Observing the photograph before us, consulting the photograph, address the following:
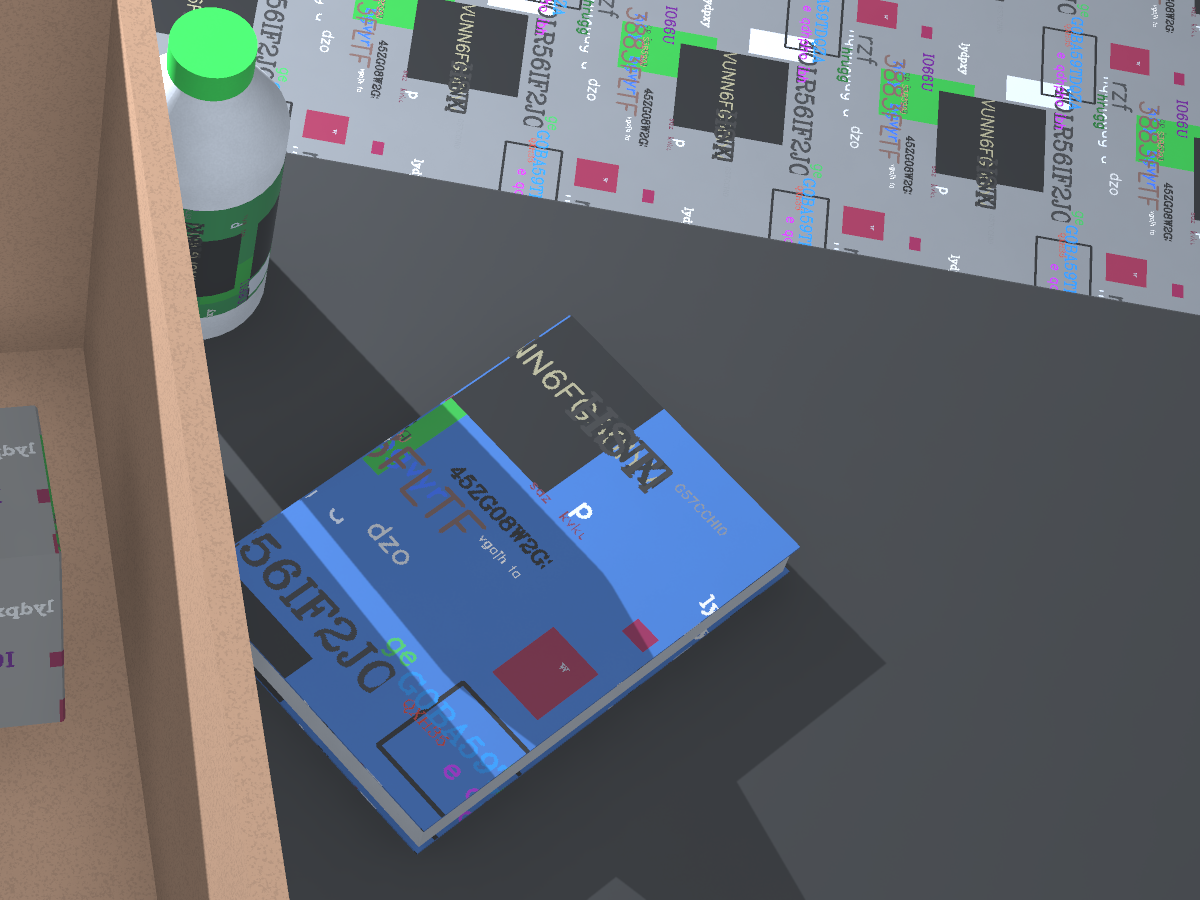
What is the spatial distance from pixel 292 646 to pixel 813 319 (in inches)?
10.15

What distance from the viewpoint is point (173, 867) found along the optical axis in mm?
1116

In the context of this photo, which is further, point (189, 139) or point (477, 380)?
point (477, 380)

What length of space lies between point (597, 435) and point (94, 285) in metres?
0.19

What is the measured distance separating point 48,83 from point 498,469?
0.23 m

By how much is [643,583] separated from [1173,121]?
122.4 cm

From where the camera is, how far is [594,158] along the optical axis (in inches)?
89.80

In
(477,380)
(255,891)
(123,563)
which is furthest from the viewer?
(477,380)

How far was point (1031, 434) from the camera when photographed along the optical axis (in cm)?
133.1

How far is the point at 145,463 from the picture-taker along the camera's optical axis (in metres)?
1.11

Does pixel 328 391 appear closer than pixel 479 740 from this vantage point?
No

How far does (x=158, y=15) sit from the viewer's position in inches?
89.81

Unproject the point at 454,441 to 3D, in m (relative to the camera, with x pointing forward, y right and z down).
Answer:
(1.263, -0.052, -0.003)

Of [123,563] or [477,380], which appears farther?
[477,380]

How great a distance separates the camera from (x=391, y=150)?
7.404 feet

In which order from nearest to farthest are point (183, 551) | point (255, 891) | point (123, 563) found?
point (255, 891)
point (183, 551)
point (123, 563)

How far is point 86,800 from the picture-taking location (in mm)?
1184

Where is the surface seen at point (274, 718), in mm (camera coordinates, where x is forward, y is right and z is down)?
(1215, -113, 93)

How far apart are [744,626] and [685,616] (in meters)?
0.03

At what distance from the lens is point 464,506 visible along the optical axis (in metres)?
1.25

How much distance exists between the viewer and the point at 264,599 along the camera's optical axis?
1.22 metres

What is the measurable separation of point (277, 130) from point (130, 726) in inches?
8.33

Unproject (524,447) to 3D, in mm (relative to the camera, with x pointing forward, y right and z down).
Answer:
(1267, -27, -1)
